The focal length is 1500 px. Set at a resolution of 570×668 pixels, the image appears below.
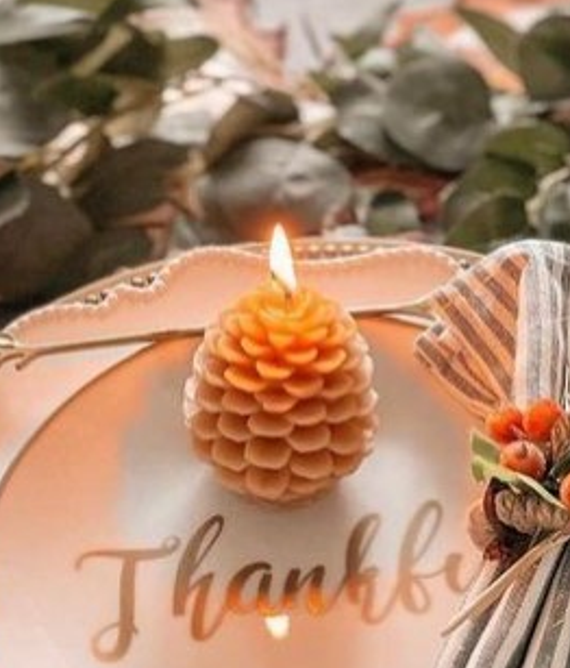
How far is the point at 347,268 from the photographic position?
549 mm

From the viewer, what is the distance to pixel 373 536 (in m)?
0.48

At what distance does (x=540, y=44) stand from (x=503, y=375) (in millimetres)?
276

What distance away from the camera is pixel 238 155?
66cm

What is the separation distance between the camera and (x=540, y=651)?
40cm

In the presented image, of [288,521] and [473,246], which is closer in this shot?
[288,521]

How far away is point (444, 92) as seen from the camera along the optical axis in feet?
2.27

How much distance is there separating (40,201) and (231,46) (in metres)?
0.18

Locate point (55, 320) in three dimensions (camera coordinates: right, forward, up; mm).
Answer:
(-82, 540, 5)

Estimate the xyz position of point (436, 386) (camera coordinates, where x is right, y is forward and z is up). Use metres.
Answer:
(0.05, 0.51, -0.02)

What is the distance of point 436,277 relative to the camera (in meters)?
0.55

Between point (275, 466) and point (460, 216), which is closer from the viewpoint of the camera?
point (275, 466)

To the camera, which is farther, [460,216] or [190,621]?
[460,216]

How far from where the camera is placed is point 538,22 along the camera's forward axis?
69 cm

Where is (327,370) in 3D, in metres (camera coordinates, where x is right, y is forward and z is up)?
(0.01, 0.47, -0.01)

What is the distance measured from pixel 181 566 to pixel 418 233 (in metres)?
0.24

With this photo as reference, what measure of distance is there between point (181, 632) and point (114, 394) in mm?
94

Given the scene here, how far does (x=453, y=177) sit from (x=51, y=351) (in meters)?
0.25

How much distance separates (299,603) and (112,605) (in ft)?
0.19

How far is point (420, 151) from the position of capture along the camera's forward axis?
68 cm

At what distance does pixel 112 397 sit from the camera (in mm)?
511
